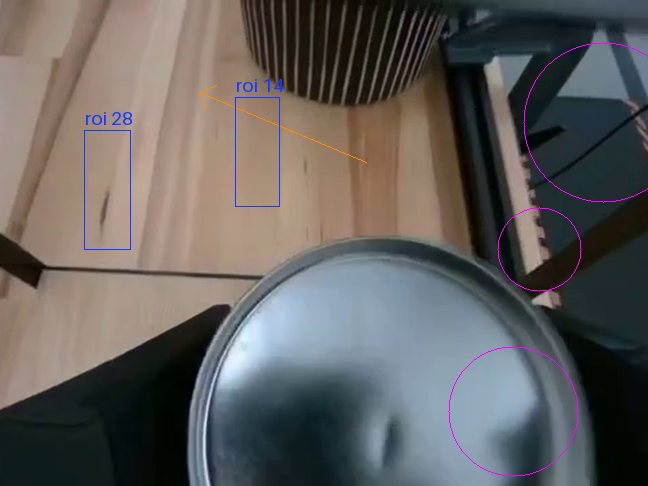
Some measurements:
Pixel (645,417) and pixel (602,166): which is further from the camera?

Pixel (602,166)

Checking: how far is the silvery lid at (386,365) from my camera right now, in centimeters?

7.8 cm

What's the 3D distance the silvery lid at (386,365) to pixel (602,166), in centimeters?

147.5 cm

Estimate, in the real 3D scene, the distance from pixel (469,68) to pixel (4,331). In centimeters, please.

29.9 cm

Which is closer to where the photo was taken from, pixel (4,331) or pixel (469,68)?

Pixel (4,331)

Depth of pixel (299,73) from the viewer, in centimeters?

26.4 cm

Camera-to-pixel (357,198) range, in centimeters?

25.5 cm

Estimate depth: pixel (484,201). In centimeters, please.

24.0 cm

